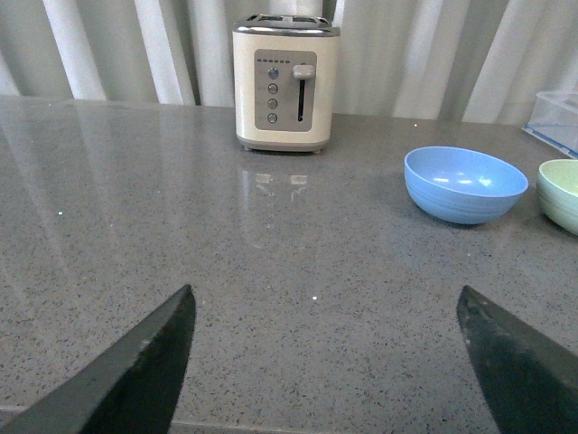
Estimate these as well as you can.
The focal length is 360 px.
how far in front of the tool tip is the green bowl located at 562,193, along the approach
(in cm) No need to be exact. I'd say 27 centimeters.
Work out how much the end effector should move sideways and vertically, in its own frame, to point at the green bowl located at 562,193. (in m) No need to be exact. It's 0.29 meters to the right and 0.10 meters down.
